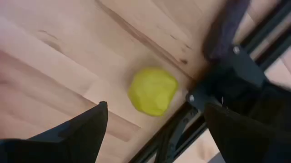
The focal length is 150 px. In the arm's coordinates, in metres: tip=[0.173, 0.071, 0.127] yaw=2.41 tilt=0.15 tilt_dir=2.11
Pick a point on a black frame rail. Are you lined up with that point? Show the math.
Black frame rail: at (170, 129)
Spot straight below the gripper: (138, 59)
Offset right in the image: about 0.059 m
Offset up in the image: about -0.136 m
Image right, in the arm's axes = (cos(yaw), sin(yaw)) = (cos(2.41), sin(2.41)) = (-0.744, 0.668)
Image up, in the arm's axes = (-sin(yaw), cos(yaw)) = (-0.668, -0.744)
Move = offset right * image right + offset up * image up = 0.059 * (-0.744, 0.668) + (-0.136) * (-0.668, -0.744) = (0.047, 0.141) m
Target = tip + move = (0.173, 0.071) + (0.047, 0.141) = (0.220, 0.212) m
Distance to move = sqrt(0.047^2 + 0.141^2) = 0.149 m
Lined up (within 0.02 m)? 0.149 >= 0.02, so no
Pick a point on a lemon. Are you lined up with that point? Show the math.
Lemon: at (153, 91)
Spot straight below the gripper: (138, 59)
Offset right in the image: about 0.015 m
Offset up in the image: about -0.031 m
Image right, in the arm's axes = (cos(yaw), sin(yaw)) = (cos(2.41), sin(2.41)) = (-0.744, 0.668)
Image up, in the arm's axes = (-sin(yaw), cos(yaw)) = (-0.668, -0.744)
Move = offset right * image right + offset up * image up = 0.015 * (-0.744, 0.668) + (-0.031) * (-0.668, -0.744) = (0.010, 0.033) m
Target = tip + move = (0.173, 0.071) + (0.010, 0.033) = (0.183, 0.104) m
Distance to move = sqrt(0.010^2 + 0.033^2) = 0.034 m
Lined up (within 0.02 m)? 0.034 >= 0.02, so no
